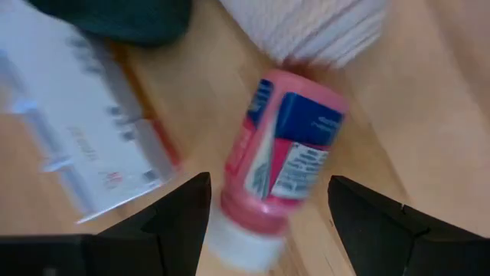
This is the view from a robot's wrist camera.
[request] Can you tell me the distance from the gripper's fingers to the white cap at [245, 244] in centimeters?
[reply] roughly 2.7 cm
